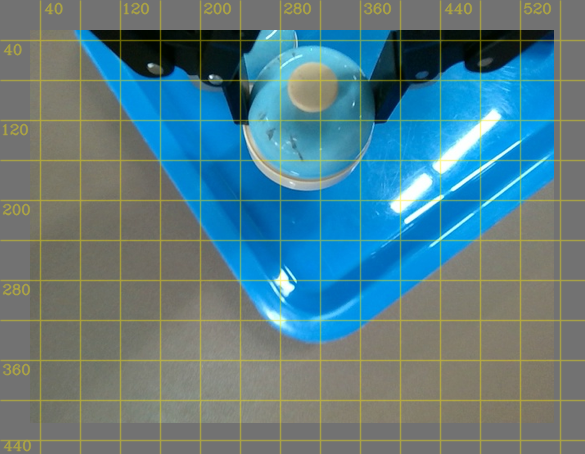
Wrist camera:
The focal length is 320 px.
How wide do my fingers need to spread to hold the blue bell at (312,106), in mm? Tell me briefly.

Side to side, the width of the blue bell at (312,106) is about 54 millimeters.

